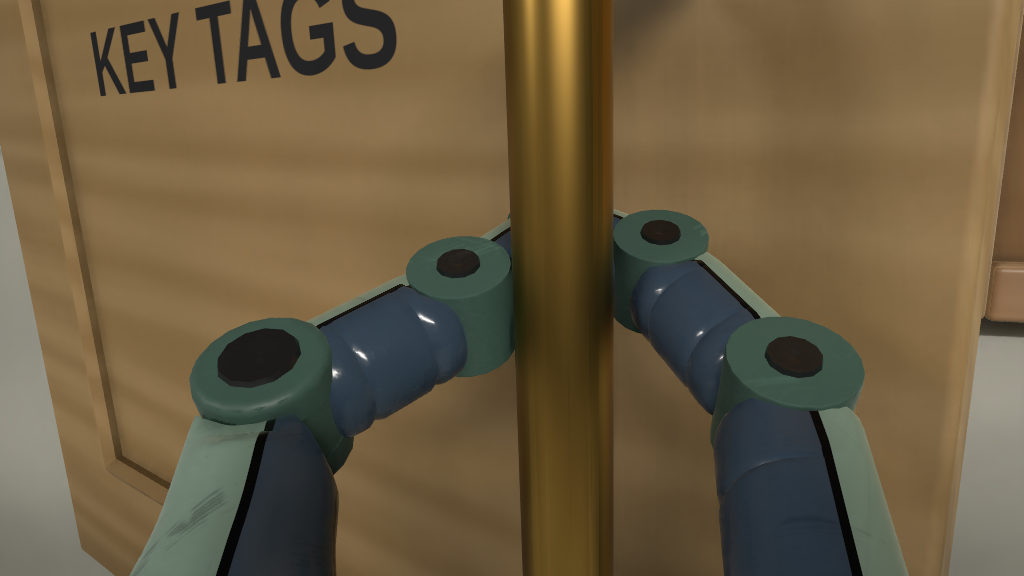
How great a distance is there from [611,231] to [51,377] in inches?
11.72

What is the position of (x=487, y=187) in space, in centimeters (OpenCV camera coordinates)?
(-0.4, -1.8, 12.7)

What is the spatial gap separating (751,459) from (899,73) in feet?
0.18

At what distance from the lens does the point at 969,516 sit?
0.992 feet

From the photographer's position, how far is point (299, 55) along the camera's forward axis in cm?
15.1

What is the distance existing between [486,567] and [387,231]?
0.07 meters

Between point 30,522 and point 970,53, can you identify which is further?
point 30,522

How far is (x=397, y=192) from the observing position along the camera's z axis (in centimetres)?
14.1

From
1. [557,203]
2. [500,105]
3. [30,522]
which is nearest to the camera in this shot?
[557,203]

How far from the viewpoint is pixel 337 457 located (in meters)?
0.07

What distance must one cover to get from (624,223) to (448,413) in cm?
7.7

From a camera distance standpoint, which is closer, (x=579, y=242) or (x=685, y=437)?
(x=579, y=242)

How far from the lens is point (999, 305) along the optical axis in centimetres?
26.1

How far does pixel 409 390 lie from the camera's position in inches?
2.76

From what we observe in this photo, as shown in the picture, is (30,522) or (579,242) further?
(30,522)

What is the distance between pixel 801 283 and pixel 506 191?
0.05 metres

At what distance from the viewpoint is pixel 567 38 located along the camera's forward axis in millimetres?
65

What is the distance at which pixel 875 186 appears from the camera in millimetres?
88

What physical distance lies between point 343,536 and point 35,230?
0.603 feet

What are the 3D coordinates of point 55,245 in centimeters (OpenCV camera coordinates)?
(-16.7, -1.6, 25.8)

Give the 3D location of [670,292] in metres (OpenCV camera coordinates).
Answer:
(0.016, 0.000, 0.072)

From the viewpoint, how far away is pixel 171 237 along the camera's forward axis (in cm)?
20.3

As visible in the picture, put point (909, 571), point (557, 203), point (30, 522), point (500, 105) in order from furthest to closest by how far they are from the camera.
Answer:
point (30, 522)
point (500, 105)
point (909, 571)
point (557, 203)
